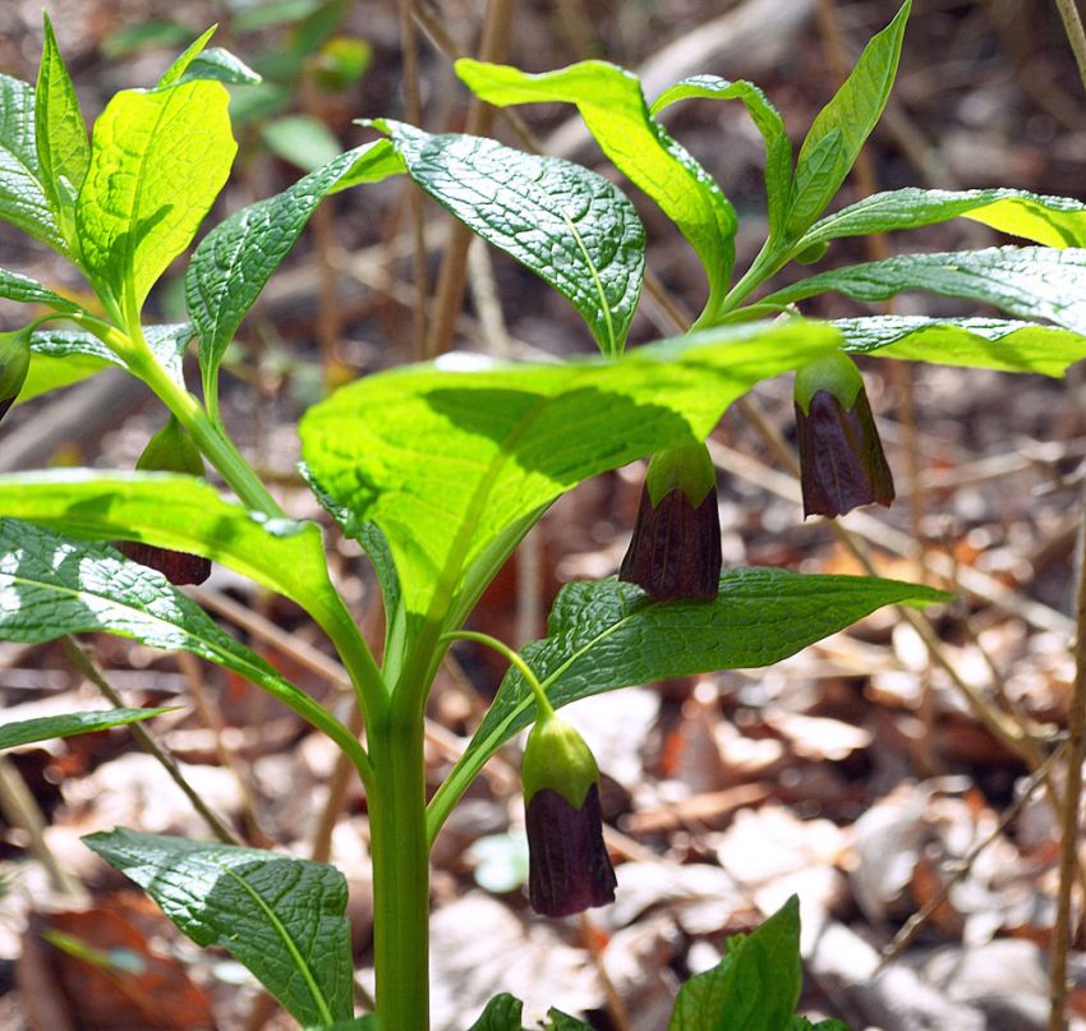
The spot at pixel 180,442 from the green leaf at 519,443, distance in inches? Digits only.
2.8
From the camera, how far is the green calyx at 557,762 in inches? Digits only.
9.6
Check: the drooping bell-shaped flower at 562,823 nearer than 4 in to camera? (yes/no)
No.
Can you measure the drooping bell-shaped flower at 562,823 to the dark green leaf at 627,148 in inches? Digits only.
3.4
The green leaf at 519,443 is how far from the camera in inches? Digits only.
8.7
Report the depth value at the spot at pixel 722,630. Give it in inches. Digits only.
10.5
In this picture, how far from the camera is the dark purple flower at 838,441 in inches? Digits only.
10.0
Measure how far the green calyx at 557,762 and the dark purple flower at 838,441 are from each other. Give it in inches. Digits only.
2.1
